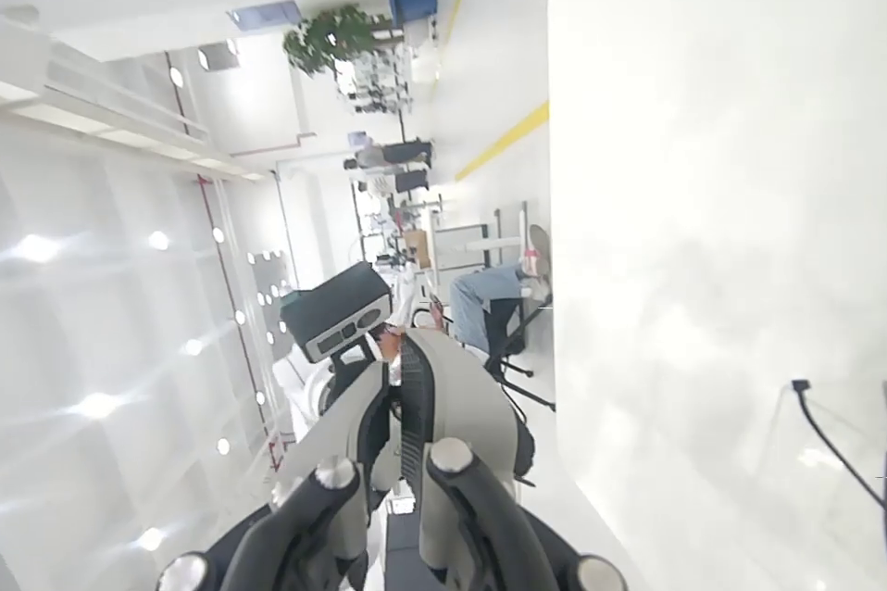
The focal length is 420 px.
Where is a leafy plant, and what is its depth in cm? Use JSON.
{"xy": [333, 35], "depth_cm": 491.0}
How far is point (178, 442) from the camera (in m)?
5.684
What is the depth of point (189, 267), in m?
6.339
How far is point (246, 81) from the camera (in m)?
6.279
